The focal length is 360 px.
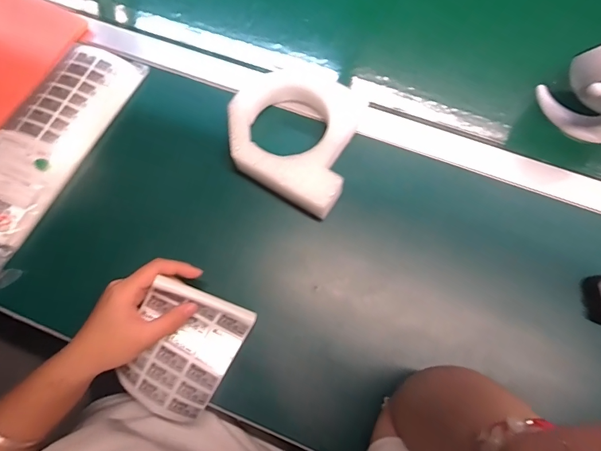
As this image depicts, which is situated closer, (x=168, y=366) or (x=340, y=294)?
(x=168, y=366)

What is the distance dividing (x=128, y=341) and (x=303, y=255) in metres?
0.20

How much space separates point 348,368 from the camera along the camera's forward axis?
36.1 centimetres

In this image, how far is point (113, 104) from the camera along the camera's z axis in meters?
0.46

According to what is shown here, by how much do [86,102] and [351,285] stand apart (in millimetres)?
395

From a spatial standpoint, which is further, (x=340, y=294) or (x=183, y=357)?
(x=340, y=294)

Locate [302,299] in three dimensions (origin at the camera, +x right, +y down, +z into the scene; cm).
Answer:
(0.2, 8.4, 40.6)

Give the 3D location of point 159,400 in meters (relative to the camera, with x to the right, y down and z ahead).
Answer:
(-0.139, 0.172, 0.352)

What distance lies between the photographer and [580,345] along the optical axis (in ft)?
1.26

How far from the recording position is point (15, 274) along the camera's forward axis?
397 millimetres

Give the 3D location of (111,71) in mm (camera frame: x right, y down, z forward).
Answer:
(-243, -198, 461)

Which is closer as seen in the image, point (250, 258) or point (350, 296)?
point (350, 296)

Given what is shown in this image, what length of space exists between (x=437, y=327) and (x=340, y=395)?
12.2cm

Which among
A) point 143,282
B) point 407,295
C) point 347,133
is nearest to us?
point 143,282

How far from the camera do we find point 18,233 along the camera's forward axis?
405mm

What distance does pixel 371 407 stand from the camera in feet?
1.11

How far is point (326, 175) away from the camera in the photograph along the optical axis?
395 mm

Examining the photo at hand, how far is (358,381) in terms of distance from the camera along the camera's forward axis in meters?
0.35

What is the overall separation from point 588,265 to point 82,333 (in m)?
0.53

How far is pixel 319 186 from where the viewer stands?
39.1cm

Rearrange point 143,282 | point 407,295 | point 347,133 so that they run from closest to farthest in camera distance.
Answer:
1. point 143,282
2. point 407,295
3. point 347,133

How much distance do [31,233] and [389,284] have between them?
411 mm

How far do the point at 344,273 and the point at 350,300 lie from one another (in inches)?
1.23
